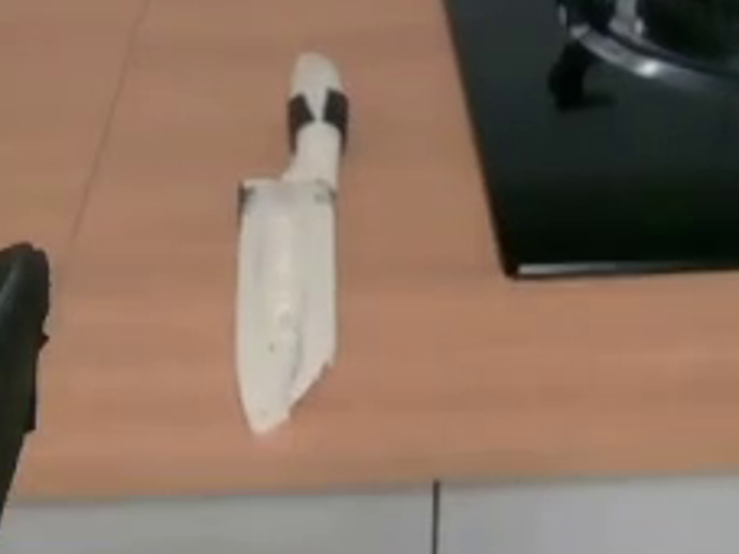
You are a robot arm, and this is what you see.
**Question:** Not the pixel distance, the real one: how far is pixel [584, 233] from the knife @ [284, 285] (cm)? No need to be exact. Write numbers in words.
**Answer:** thirteen centimetres

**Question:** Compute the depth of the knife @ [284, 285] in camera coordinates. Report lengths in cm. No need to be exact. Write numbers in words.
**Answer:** forty-three centimetres

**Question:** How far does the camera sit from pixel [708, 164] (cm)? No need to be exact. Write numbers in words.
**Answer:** fifty-one centimetres

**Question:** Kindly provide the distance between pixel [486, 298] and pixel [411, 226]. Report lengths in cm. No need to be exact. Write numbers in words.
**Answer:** five centimetres

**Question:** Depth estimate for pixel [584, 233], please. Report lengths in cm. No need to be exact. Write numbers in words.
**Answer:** forty-seven centimetres

